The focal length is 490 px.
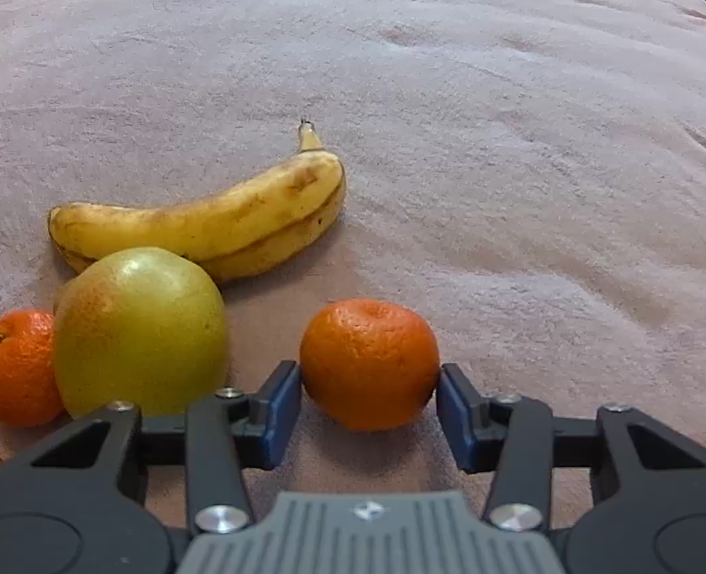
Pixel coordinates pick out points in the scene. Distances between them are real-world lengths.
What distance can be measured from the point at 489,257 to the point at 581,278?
4.7cm

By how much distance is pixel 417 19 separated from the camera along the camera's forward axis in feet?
1.332

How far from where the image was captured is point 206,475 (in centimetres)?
7.0

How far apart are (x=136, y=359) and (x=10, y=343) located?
2.53 inches

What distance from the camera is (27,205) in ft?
0.793

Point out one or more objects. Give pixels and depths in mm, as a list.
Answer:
- blanket [512, 86]: 332 mm

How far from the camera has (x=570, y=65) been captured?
0.370 m

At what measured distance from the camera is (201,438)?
8.3 cm

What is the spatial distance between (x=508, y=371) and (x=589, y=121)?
0.716ft

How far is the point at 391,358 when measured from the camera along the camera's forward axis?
13.9cm

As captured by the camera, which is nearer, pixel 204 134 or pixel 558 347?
pixel 558 347

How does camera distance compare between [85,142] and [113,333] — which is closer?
[113,333]

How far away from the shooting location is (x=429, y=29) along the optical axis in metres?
0.391

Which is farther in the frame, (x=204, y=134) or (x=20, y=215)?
(x=204, y=134)

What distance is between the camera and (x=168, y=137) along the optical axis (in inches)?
10.99

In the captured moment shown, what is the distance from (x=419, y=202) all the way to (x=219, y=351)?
134 millimetres

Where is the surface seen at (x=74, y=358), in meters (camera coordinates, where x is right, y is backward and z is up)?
(-0.088, -0.141, -0.024)

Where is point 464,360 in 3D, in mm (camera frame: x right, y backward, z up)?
(43, -194, -29)
